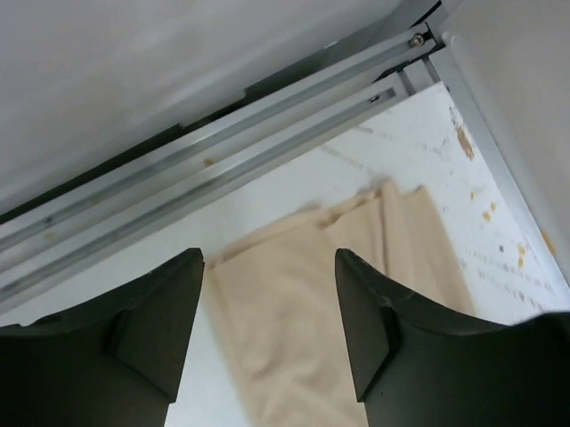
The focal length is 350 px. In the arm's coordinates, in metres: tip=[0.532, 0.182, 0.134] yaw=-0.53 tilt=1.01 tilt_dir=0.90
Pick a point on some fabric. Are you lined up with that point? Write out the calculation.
Fabric: at (270, 288)
Going straight down, the gripper lands at: (247, 255)
Error right in the picture ≈ 0.018 m
Error up in the picture ≈ -0.024 m
Picture right, in the arm's axes = (cos(yaw), sin(yaw)) = (cos(-0.53), sin(-0.53)) = (0.863, -0.506)
Picture up, in the arm's axes = (-sin(yaw), cos(yaw)) = (0.506, 0.863)
Move = error right · picture right + error up · picture up = 0.018 · (0.863, -0.506) + (-0.024) · (0.506, 0.863) = (0.003, -0.030) m
New position = tip + move = (0.532, 0.182) + (0.003, -0.030) = (0.535, 0.152) m
Distance to move = √(0.003² + (-0.030)²) = 0.030 m
Lined up (within 0.02 m)? 0.030 ≥ 0.02, so no
